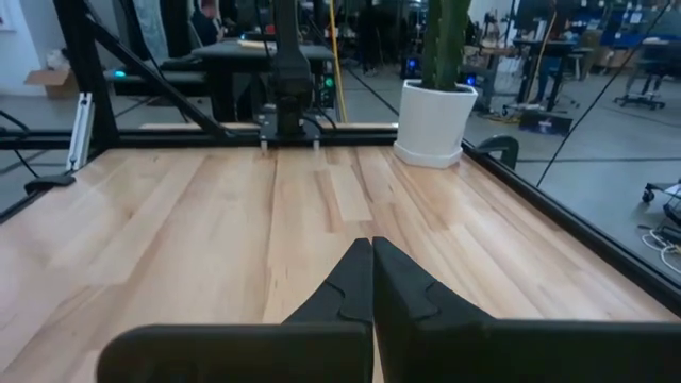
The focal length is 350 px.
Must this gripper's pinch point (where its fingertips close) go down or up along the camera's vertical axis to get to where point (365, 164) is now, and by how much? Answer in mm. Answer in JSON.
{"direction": "up", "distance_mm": 73}

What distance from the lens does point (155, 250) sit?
1.279 ft

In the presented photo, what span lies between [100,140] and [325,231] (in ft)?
1.718

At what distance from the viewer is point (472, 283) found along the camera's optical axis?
35.6cm

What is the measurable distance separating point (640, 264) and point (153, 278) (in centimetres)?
51.7

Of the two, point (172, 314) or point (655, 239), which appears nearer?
point (172, 314)

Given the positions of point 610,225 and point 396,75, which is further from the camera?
point 396,75

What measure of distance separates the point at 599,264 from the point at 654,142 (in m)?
4.825

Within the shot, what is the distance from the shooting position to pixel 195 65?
1.218m

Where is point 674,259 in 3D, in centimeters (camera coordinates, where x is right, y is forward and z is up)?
(185.2, 188.0, -36.3)

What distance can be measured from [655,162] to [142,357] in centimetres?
447.4

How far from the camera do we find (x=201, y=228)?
436 millimetres

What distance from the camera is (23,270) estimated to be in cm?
35.3

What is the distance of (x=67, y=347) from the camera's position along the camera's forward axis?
0.274 metres

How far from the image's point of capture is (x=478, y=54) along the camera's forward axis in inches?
205.88

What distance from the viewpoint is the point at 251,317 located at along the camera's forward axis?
1.012ft

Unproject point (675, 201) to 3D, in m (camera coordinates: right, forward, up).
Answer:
(2.284, 2.309, -0.057)

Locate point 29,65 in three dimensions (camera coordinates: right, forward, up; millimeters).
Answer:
(-4276, 4728, 1772)

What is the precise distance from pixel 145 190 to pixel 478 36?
568.7 cm

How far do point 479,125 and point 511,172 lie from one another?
4109 mm

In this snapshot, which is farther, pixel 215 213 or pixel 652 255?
pixel 652 255

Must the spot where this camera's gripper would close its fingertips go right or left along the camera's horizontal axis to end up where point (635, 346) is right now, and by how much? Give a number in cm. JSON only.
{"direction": "right", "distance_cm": 2.0}

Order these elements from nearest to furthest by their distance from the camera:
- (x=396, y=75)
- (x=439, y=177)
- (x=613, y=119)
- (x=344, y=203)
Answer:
(x=344, y=203)
(x=439, y=177)
(x=613, y=119)
(x=396, y=75)

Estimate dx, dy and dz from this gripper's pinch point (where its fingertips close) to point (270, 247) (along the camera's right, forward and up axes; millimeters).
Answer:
(-89, 294, -45)

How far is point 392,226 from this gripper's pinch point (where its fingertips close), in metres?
0.352

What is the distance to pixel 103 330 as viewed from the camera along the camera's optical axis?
11.39 inches

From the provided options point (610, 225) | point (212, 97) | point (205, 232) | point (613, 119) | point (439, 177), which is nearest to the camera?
point (205, 232)
